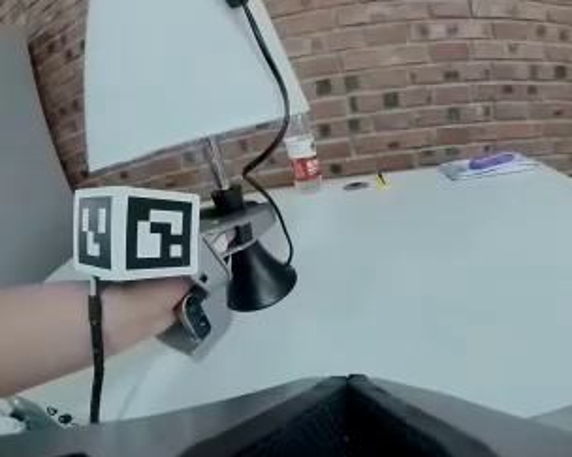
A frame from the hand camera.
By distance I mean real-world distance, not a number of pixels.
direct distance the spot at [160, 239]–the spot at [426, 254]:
31 cm
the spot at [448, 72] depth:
62 cm
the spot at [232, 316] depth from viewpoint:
35 cm
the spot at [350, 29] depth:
63 cm
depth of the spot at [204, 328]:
26 cm
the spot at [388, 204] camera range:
50 cm
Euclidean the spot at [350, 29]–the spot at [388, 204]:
49 cm
